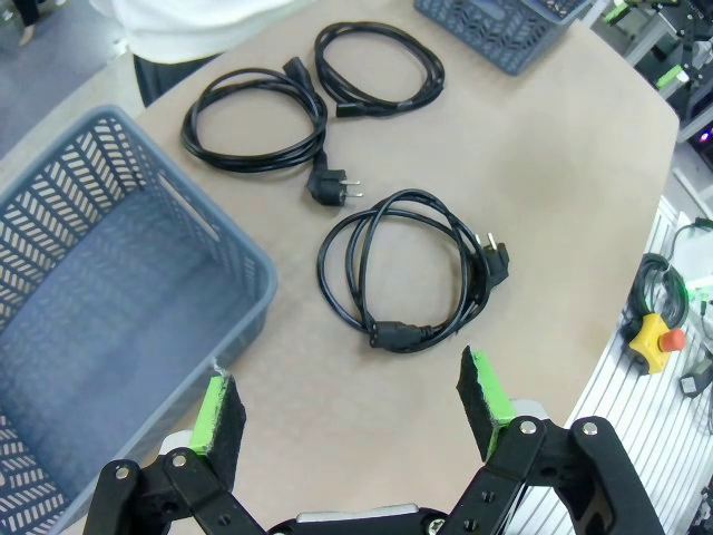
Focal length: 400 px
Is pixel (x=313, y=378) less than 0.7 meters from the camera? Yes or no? Yes
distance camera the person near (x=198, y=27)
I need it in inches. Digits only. 15.8
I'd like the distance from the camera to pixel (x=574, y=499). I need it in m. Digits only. 0.088
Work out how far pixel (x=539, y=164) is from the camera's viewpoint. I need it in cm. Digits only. 48.0
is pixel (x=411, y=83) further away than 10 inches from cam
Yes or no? Yes
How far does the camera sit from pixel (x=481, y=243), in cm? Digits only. 42.9
